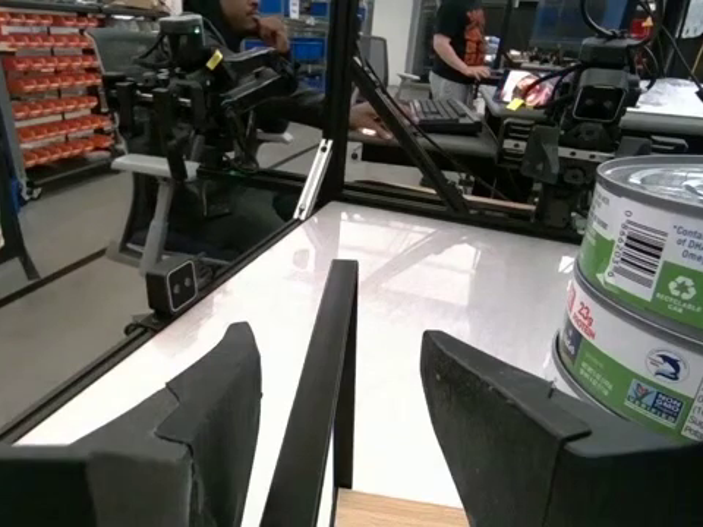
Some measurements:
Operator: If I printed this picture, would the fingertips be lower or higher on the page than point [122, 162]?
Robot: Lower
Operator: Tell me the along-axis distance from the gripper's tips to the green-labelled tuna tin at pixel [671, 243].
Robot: 16 millimeters
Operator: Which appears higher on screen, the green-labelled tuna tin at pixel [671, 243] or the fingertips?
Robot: The green-labelled tuna tin at pixel [671, 243]
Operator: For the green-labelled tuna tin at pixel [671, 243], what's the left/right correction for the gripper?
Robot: Right by 82 millimeters
